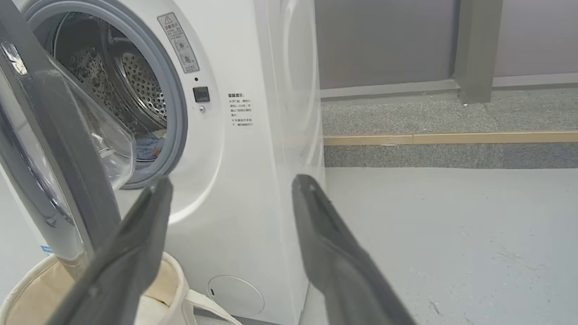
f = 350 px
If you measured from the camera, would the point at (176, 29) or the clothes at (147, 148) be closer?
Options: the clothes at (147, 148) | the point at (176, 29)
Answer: the point at (176, 29)
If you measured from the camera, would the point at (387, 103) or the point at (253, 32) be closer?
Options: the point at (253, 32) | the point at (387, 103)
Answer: the point at (253, 32)
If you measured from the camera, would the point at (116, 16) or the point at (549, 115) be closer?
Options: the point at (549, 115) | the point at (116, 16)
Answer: the point at (116, 16)
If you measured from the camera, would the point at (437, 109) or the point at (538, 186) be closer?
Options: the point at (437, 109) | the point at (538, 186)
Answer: the point at (538, 186)
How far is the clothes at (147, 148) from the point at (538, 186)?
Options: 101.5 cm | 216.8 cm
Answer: 101.5 cm
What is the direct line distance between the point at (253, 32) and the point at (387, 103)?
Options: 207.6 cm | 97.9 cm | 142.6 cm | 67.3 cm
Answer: 97.9 cm
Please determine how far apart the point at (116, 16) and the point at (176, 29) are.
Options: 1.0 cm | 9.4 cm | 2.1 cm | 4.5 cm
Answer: 9.4 cm
